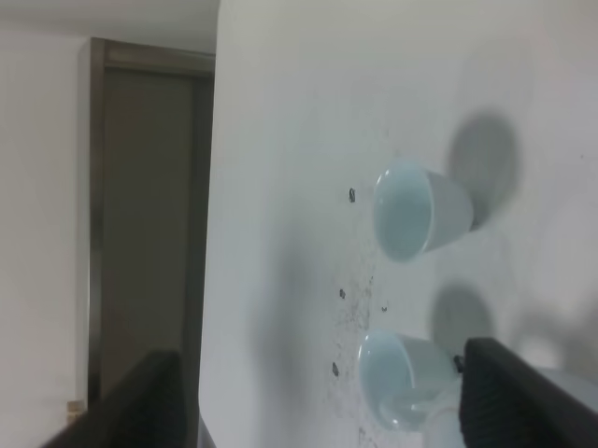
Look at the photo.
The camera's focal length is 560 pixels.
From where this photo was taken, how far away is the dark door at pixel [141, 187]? 136.8 cm
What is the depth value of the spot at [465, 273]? 31.2 cm
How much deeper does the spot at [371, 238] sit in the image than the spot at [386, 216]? 8.6 cm
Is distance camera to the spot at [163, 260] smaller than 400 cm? Yes
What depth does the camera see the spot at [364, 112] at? 41.3 cm
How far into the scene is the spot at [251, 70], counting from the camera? 64.6 cm
